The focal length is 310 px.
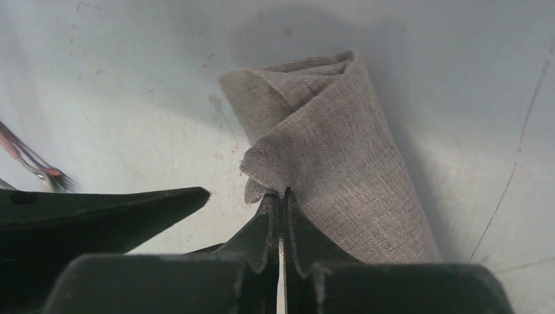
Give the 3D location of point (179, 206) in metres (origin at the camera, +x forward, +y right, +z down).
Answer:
(0.164, -0.052, 0.027)

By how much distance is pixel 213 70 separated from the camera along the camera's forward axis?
19.4 cm

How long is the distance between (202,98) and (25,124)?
0.30 m

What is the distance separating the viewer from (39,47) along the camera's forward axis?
28.3 cm

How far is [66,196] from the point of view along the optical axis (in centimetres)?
13.9

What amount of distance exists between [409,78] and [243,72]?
79 millimetres

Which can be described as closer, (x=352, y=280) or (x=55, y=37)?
(x=352, y=280)

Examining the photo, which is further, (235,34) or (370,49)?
(235,34)

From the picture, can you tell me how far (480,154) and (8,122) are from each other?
514 millimetres

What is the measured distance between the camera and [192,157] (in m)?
0.24

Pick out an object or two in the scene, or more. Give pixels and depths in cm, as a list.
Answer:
- cloth [335,140]: 13.8 cm

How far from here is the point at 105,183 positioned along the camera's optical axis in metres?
0.34

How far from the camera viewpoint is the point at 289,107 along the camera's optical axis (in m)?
0.15

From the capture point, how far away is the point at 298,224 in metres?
0.10

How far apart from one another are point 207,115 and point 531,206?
0.622ft

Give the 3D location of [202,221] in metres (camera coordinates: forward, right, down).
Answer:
(0.273, -0.067, 0.057)

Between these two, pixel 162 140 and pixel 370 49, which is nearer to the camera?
pixel 370 49

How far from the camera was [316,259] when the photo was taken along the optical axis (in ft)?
0.23
